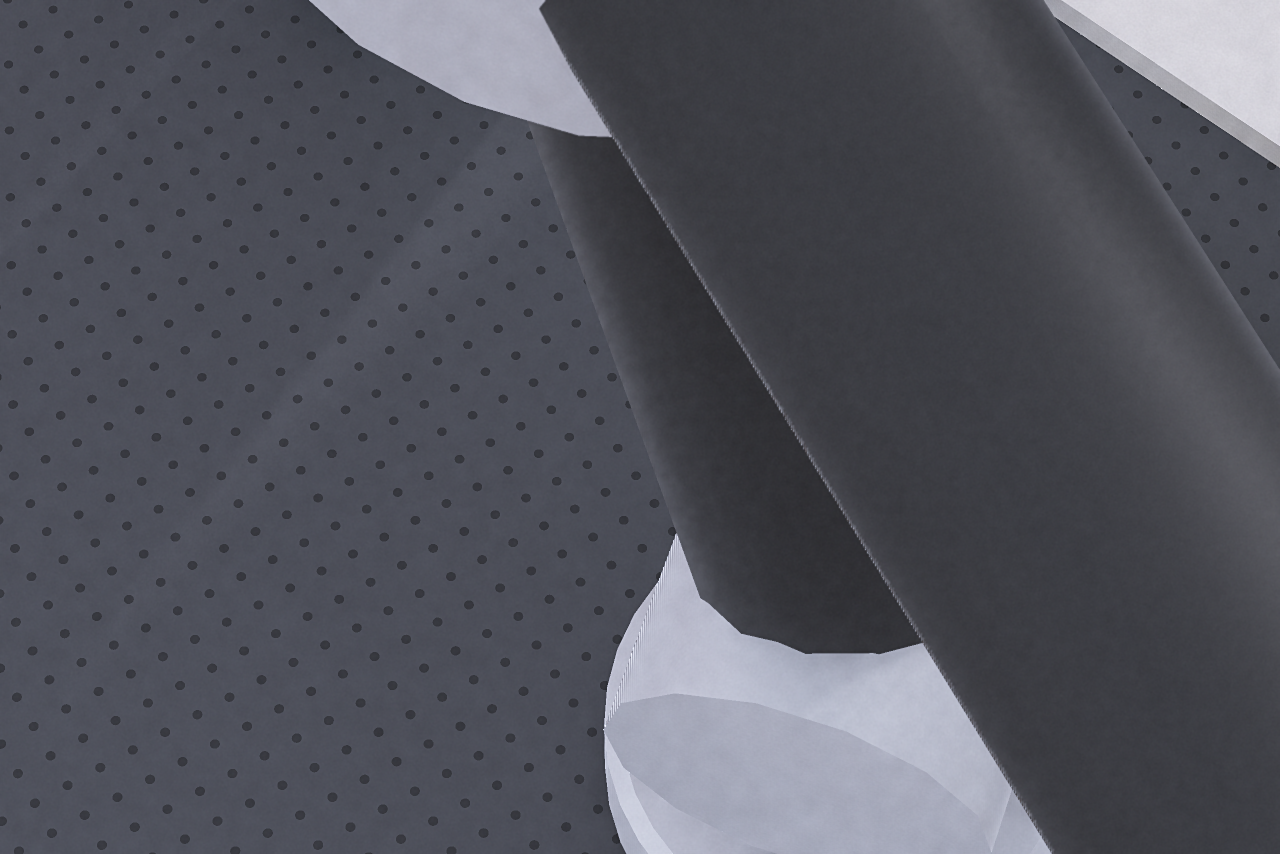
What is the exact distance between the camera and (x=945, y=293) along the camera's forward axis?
0.623m

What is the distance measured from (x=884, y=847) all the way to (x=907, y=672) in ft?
0.203

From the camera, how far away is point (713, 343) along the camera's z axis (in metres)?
0.781

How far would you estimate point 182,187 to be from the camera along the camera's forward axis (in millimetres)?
1123

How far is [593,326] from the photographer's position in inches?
43.50

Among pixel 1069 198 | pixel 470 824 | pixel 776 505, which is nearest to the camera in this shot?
pixel 1069 198

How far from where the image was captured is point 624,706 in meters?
0.922

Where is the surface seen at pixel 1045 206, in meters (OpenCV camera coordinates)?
(0.061, -0.033, 0.626)

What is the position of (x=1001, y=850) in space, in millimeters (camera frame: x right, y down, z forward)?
(88, 103, 1004)

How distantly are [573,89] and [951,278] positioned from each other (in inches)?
3.48

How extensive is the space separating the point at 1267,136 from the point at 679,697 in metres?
0.300

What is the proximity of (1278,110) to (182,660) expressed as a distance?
33.0cm

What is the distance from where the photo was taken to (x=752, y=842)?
97.3cm

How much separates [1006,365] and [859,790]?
312 millimetres

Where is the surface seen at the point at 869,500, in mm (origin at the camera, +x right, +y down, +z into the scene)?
(35, 11, 638)

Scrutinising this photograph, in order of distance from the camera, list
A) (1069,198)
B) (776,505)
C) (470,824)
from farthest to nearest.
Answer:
1. (470,824)
2. (776,505)
3. (1069,198)

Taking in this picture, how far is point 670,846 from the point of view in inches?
39.56

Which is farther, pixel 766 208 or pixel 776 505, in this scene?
pixel 776 505

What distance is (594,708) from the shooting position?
105.8 cm

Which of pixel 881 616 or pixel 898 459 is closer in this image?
pixel 898 459

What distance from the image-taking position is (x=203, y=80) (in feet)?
3.732

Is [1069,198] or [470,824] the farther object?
[470,824]

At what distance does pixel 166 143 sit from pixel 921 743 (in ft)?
1.093
